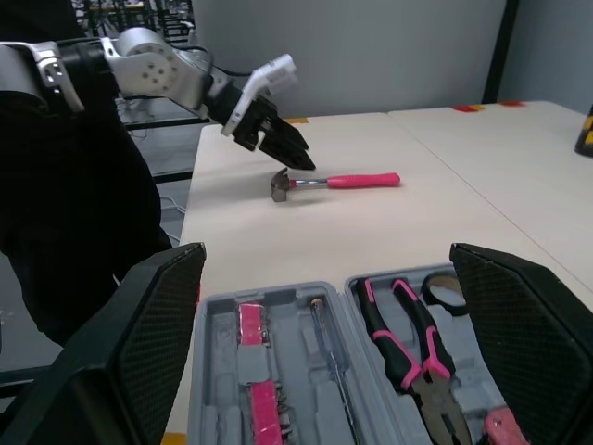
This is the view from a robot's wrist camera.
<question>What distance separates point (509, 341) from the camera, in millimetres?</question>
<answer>75mm</answer>
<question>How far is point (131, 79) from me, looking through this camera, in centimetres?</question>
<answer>36.6cm</answer>
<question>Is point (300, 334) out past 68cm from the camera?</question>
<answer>No</answer>
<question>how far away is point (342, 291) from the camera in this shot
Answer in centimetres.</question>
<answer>33.5cm</answer>
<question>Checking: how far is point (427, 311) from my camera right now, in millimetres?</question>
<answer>293mm</answer>
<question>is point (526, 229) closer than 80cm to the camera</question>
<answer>Yes</answer>
